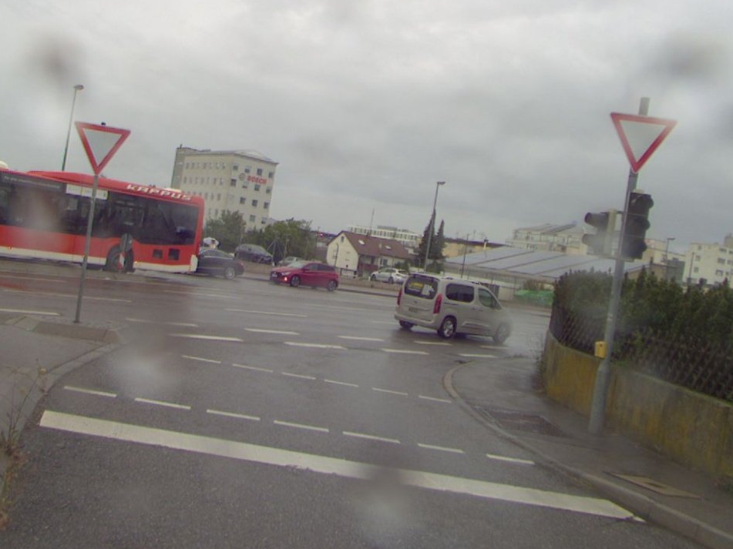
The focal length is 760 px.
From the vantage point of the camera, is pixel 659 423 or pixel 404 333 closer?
pixel 659 423

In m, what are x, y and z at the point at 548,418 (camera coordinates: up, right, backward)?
(-1.97, 2.55, -11.30)

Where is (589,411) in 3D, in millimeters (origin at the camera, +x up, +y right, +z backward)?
(-1927, 3227, -11689)

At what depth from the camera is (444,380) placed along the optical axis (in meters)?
14.0

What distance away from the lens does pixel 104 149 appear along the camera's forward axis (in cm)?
1087

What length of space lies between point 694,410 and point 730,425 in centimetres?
65

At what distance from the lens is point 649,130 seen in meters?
10.2

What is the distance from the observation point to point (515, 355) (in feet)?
69.7

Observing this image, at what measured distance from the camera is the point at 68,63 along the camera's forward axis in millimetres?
10496

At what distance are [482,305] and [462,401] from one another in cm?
1317

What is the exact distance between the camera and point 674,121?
1016 centimetres

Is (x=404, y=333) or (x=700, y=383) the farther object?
(x=404, y=333)

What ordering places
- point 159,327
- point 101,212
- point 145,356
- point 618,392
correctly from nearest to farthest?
1. point 145,356
2. point 618,392
3. point 159,327
4. point 101,212

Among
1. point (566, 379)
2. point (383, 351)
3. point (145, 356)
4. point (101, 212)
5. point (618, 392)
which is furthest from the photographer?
point (101, 212)

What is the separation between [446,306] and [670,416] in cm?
1374

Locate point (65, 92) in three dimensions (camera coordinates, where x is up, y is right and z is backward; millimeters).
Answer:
(2527, -4362, -10524)

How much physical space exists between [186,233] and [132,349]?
17613mm

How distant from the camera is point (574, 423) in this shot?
36.4 ft

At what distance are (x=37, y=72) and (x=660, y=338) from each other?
9.32 m

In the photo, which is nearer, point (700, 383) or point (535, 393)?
point (700, 383)

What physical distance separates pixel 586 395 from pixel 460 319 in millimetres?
11740

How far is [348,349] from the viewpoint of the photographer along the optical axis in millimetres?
16146

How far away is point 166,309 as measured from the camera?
57.3ft
